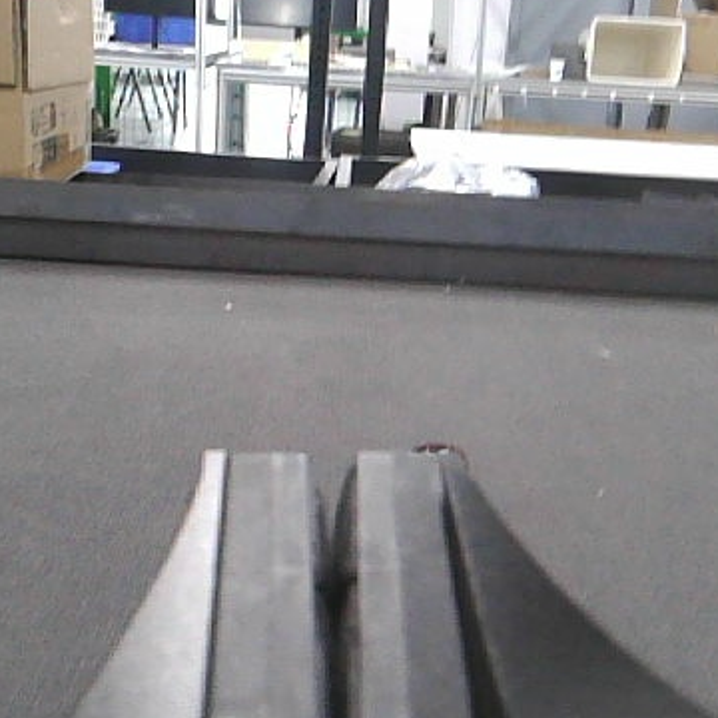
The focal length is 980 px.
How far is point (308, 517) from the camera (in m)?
0.098
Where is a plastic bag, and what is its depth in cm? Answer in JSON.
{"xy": [447, 174], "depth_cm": 165.7}
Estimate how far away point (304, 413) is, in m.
0.612
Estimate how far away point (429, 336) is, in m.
0.769
